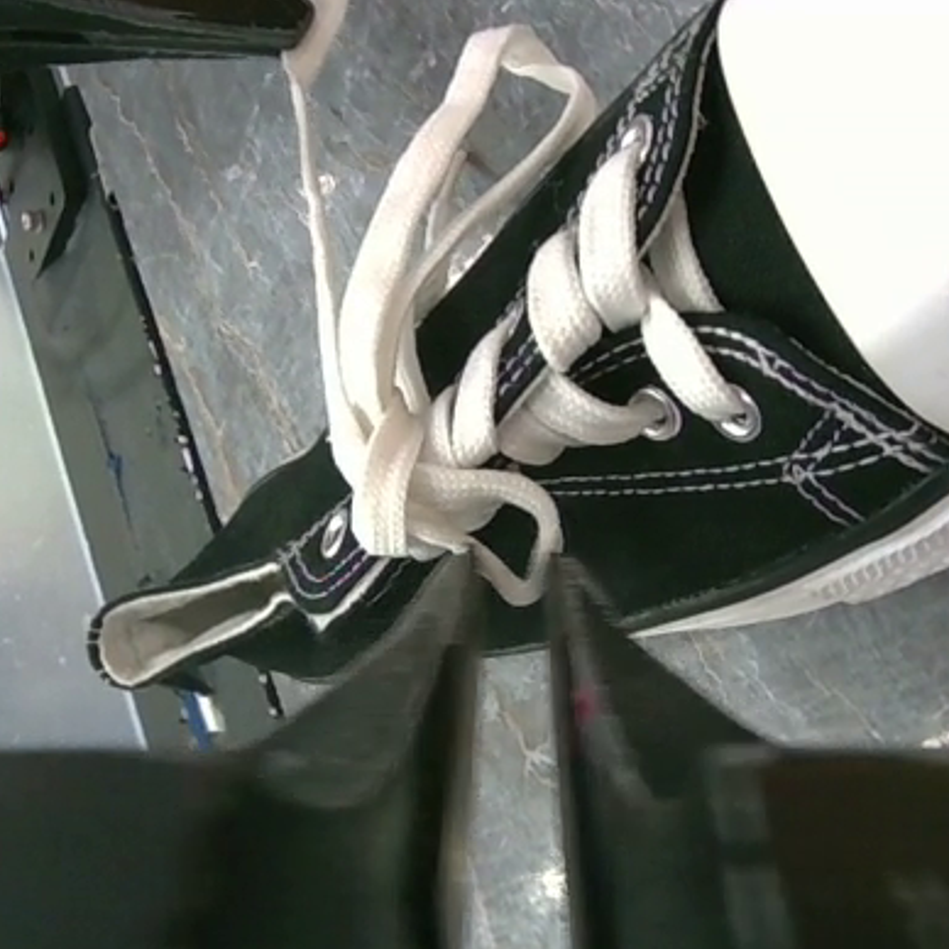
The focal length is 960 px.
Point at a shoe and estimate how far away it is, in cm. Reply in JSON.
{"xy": [923, 179], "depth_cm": 11.0}
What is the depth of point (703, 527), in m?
0.15
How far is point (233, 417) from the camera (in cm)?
33.1
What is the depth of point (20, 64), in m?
0.21
